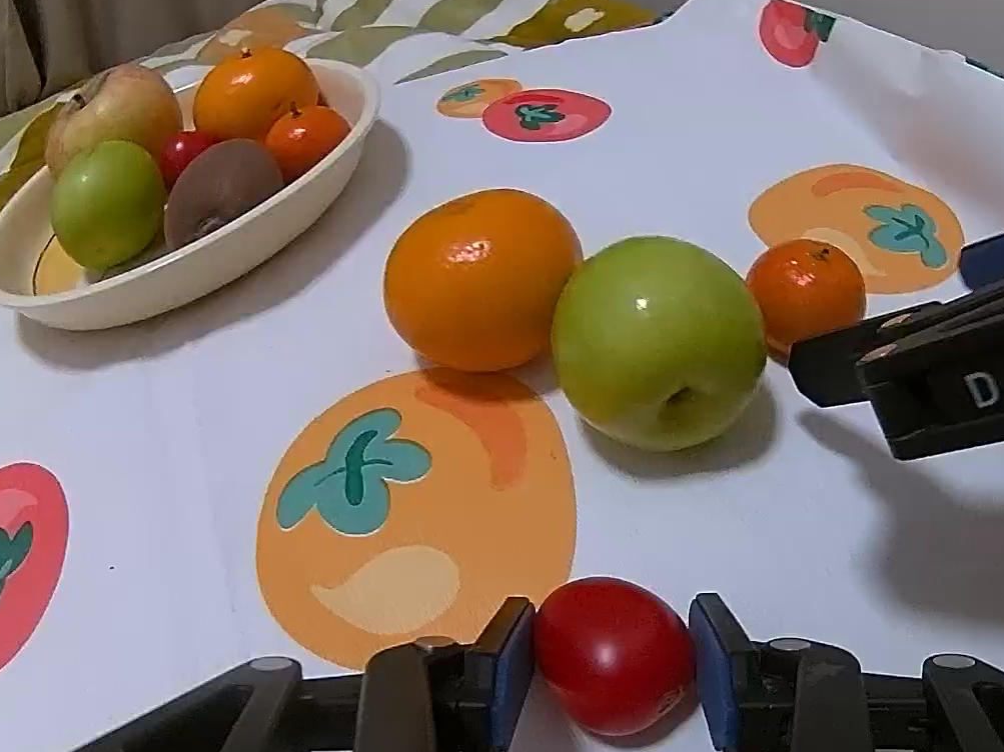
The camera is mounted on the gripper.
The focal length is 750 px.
I'm wondering whether the small red fruit at [614, 669] is less wide than 60 mm.
Yes
Tell me how far it is between the tangerine at [806, 293] and the tablecloth at [155, 412].
210 mm
